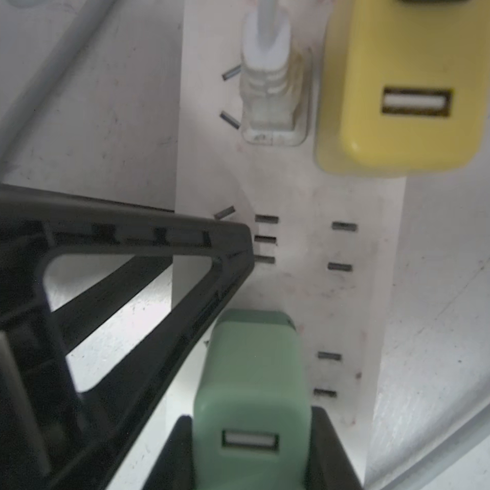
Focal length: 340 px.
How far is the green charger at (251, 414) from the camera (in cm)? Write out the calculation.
True size ≈ 2.4 cm
Edge pixels: (194, 414), (310, 416)
Apparent size = √((310 - 194)² + (416 - 414)²) = 116 px
Distance from the camera = focal length × true size / apparent size = 340 × 2.4 / 116 = 7.0 cm
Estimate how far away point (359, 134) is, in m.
0.065
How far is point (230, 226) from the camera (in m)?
0.099
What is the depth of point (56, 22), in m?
0.134
